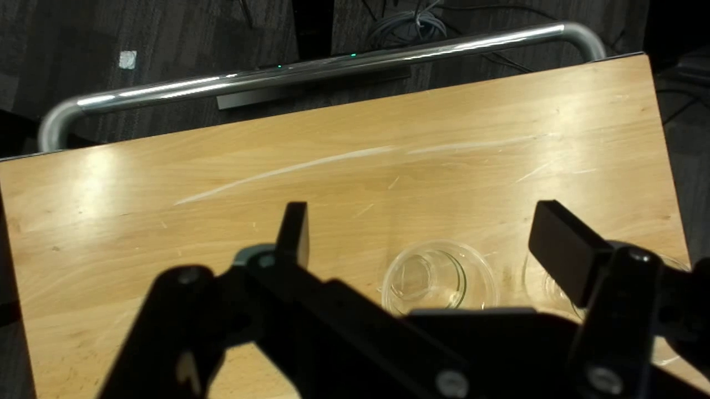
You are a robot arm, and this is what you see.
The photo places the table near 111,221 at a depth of 42.2 centimeters.
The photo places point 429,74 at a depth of 132.2 centimeters.
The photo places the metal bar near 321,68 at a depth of 49.8 centimeters.
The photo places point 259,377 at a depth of 41.2 centimeters.
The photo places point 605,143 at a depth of 45.5 centimeters.
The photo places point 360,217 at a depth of 43.4 centimeters.
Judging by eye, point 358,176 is 43.9 centimeters from the camera.
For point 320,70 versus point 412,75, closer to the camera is point 320,70.
